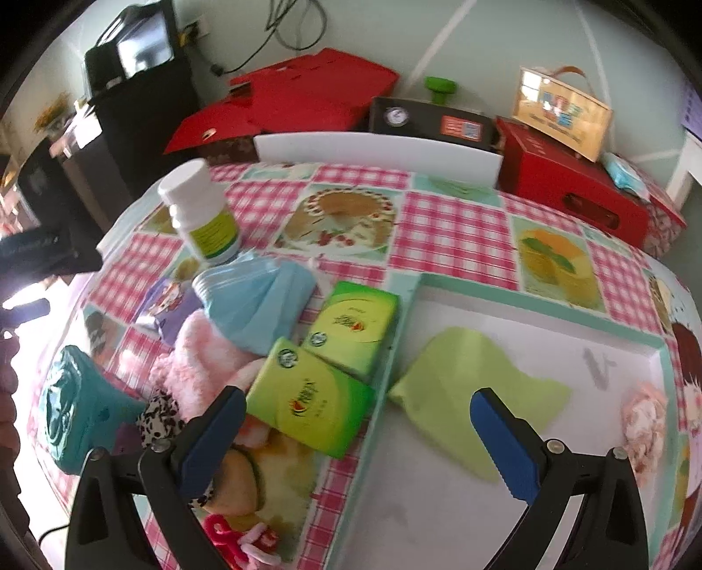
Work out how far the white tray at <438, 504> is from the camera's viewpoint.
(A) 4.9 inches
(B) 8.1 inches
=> A
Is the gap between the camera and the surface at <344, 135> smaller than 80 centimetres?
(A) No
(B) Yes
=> B
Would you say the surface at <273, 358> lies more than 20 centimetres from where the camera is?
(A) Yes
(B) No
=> B
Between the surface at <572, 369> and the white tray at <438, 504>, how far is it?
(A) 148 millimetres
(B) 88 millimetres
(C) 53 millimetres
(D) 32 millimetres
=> A
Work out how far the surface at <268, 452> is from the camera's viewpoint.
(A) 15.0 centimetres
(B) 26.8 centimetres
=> A
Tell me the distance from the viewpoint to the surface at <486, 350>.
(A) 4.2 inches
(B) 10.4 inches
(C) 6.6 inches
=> C
